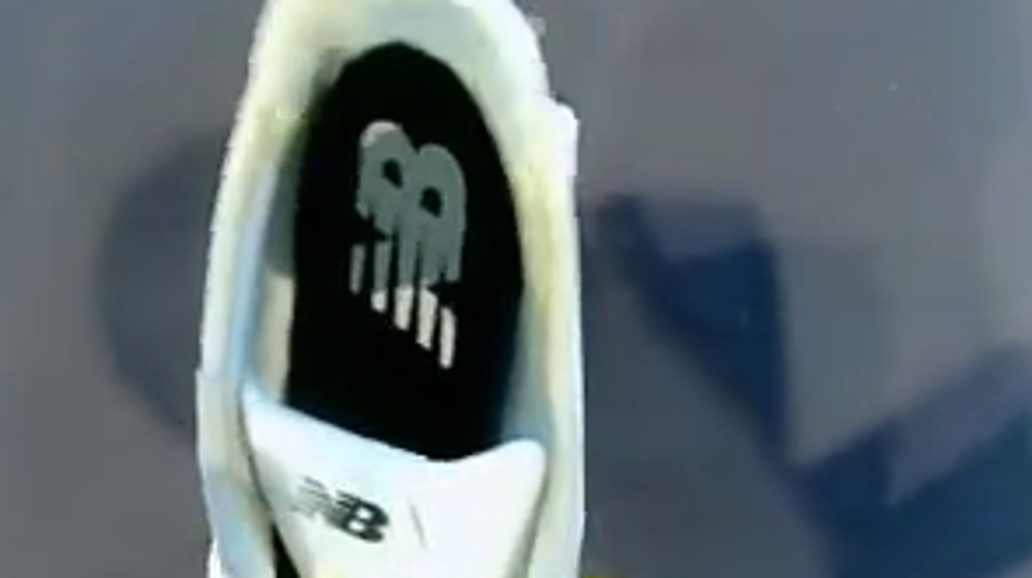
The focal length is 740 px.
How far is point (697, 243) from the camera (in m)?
0.23
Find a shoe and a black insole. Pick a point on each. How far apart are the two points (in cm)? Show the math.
Shoe: pixel (390, 313), depth ~ 18.8 cm
Black insole: pixel (407, 225), depth ~ 18.5 cm
Offset across the image ~ 2.2 cm
Depth offset = 18.8 - 18.5 = 0.3 cm
Total distance = sqrt(offset across the image**2 + depth offset**2) = sqrt(2.2**2 + 0.3**2) = 2.2 cm
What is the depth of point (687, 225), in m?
0.23
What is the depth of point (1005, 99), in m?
0.23
